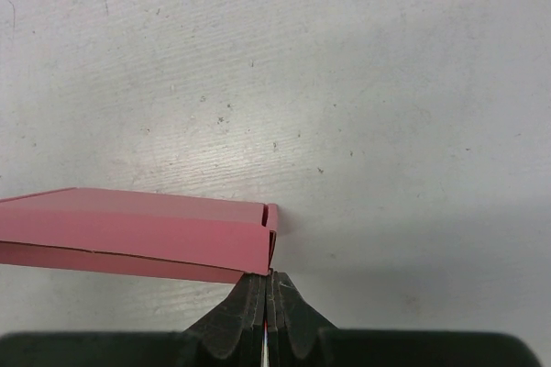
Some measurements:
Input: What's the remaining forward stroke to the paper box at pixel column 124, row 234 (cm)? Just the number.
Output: 0.6
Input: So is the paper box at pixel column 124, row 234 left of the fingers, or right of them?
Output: left
